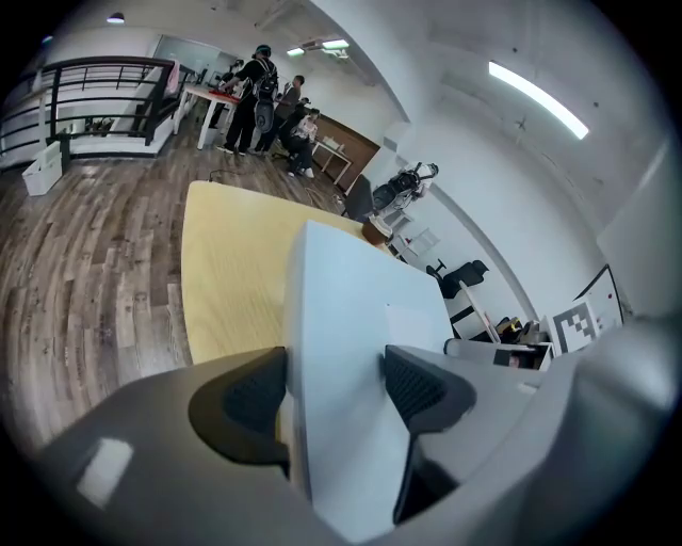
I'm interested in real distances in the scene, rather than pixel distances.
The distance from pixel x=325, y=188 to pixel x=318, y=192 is 2.0 feet.
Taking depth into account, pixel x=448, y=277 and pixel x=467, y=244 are 2.4 feet apart.
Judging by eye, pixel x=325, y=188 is 11.2 feet from the camera.
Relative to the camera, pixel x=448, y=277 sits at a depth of 8.4 feet.
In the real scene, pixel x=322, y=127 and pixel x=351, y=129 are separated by 4.2 feet, point to point.
